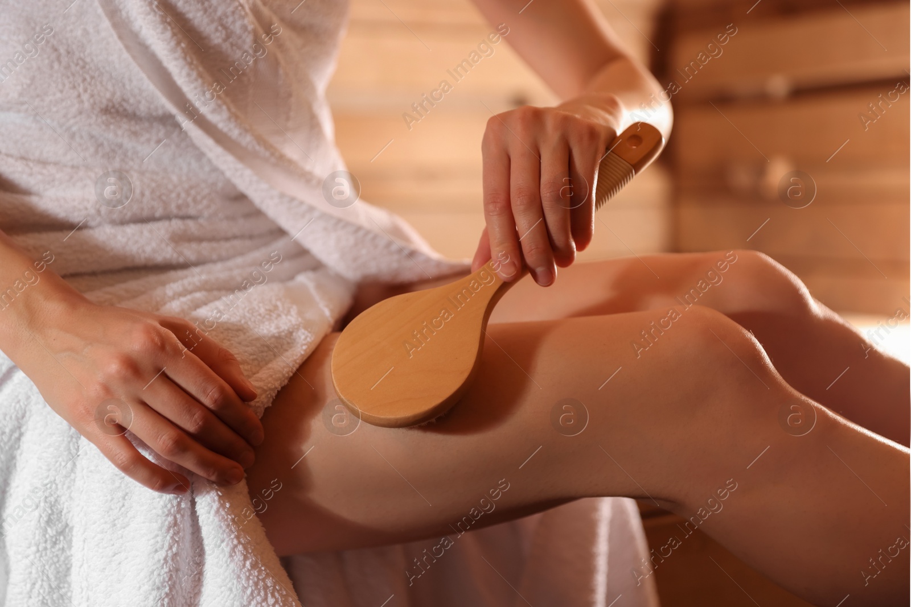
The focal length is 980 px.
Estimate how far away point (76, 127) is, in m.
0.621
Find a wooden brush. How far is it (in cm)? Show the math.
Location: (446, 321)
Opposite edges: (351, 409), (660, 133)
Size in the image = √((660 - 351)² + (409 - 133)²) = 414 px
Actual size ≈ 23.5 cm
Distance = focal length · actual size / size in the image = 980 · 23.5 / 414 = 55.6 cm
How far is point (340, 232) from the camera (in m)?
0.689
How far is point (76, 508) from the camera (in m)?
0.547
